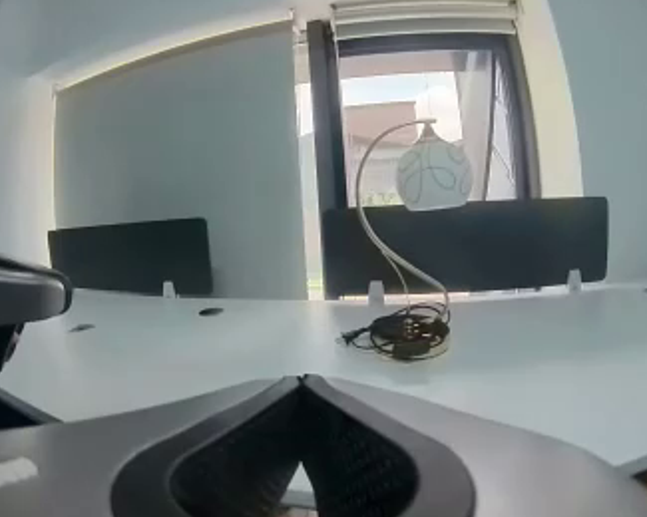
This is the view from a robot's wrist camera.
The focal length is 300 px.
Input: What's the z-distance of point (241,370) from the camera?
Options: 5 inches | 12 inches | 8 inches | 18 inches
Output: 18 inches
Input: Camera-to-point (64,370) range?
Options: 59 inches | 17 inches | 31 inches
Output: 17 inches
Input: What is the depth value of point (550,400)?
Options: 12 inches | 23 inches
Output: 12 inches
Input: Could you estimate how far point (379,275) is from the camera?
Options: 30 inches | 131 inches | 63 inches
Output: 30 inches
